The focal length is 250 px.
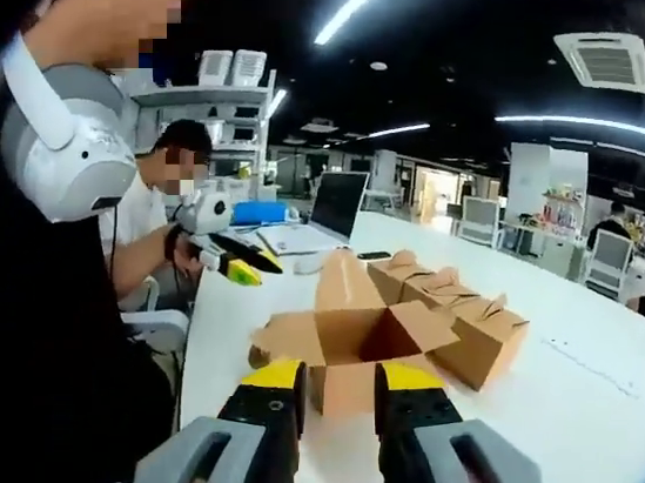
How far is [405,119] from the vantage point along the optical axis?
4391 millimetres

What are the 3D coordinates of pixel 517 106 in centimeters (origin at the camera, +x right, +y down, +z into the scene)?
(285.5, -206.8, 242.1)

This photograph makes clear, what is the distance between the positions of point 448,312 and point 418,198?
5398 millimetres

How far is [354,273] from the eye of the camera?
33.4 centimetres

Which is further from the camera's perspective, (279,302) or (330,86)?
(330,86)

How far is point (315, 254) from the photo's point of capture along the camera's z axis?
0.654 metres

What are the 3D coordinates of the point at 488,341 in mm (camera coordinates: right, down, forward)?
(193, 117, 226)

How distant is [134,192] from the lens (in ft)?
2.082

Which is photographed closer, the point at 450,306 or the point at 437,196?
the point at 450,306

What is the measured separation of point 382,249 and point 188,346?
69.9cm

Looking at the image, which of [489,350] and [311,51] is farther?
[311,51]

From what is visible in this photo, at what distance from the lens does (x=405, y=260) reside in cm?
43.7

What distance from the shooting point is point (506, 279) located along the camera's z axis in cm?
61.7

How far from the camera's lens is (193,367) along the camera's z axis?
0.259m

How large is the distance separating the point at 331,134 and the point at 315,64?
2.776 metres

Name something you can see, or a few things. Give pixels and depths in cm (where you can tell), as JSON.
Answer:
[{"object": "white rack", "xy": [233, 99], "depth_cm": 207.8}, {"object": "open laptop", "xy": [338, 207], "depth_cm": 89.4}, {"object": "broad white table", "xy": [618, 393]}]

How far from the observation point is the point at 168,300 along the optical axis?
2.489ft

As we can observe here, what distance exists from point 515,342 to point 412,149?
566.1 centimetres
